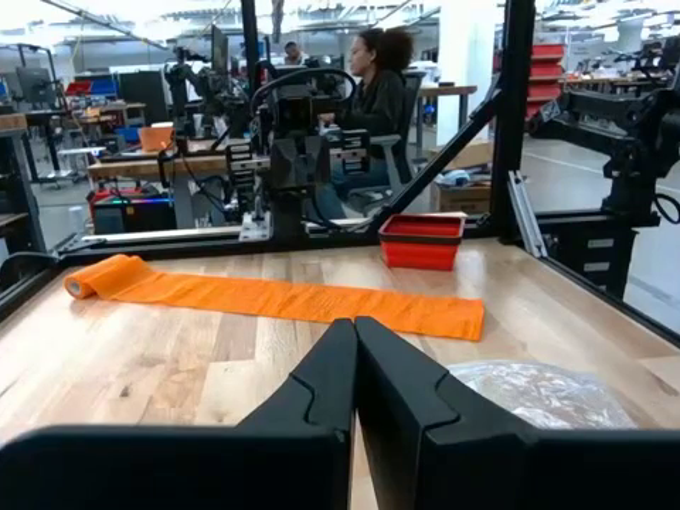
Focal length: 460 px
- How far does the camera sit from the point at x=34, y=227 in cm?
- Approx. 181.3 cm
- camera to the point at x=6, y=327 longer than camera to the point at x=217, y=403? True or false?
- True
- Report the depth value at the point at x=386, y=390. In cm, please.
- Approx. 7.5 cm
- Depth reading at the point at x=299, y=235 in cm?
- Approx. 77.1 cm
